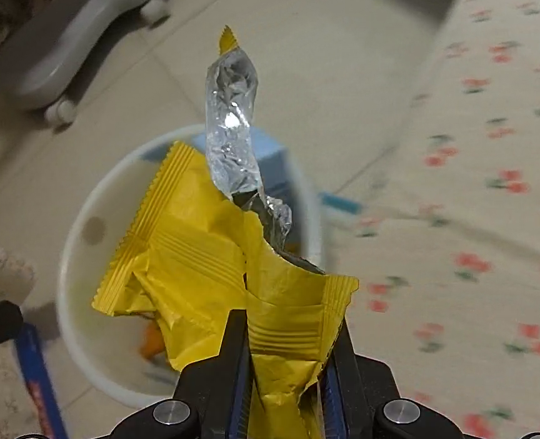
<question>Which has the lower depth value, pixel <384, 140> or pixel <425, 312>?</question>
<answer>pixel <425, 312></answer>
<question>Distance of pixel <468, 227> relative to pixel <425, 312>? Give it in metres. Number only.</question>
<answer>0.04</answer>
<question>Which one is deeper in the image, pixel <299, 6> or pixel <525, 431>?</question>
<answer>pixel <299, 6></answer>
<question>how much farther is pixel <27, 107> compared to pixel <468, 227>
Give it in metres. Number only.</question>
<answer>0.75</answer>
<question>Distance of pixel <461, 222> from the lens? Give it in metres. Number only.</question>
<answer>0.20</answer>
<question>What's the length of the vector from pixel <525, 431> to pixel <461, 222>? Give it in metres. Number only.</question>
<answer>0.10</answer>
